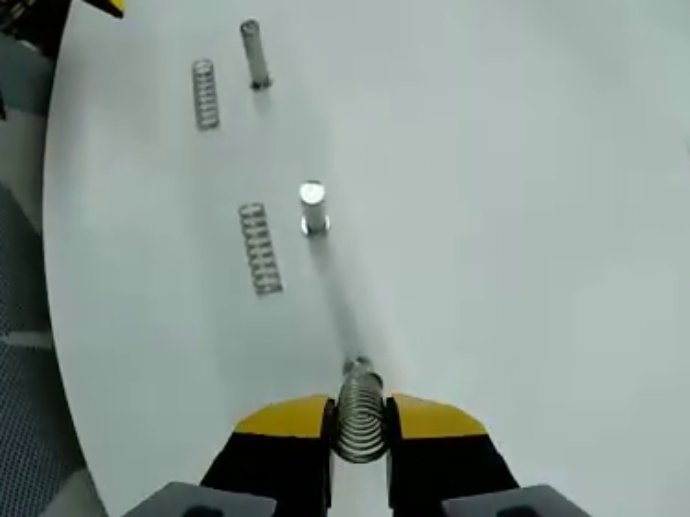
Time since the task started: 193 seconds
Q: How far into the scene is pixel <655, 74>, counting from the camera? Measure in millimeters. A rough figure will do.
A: 290 mm
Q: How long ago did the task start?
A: 193 seconds ago
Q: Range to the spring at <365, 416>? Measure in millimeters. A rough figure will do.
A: 115 mm
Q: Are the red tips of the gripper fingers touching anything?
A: The tips are yellow and black, not red.
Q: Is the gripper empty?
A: No, it has a metal spring between its fingers.
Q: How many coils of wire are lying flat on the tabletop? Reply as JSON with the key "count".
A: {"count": 2}
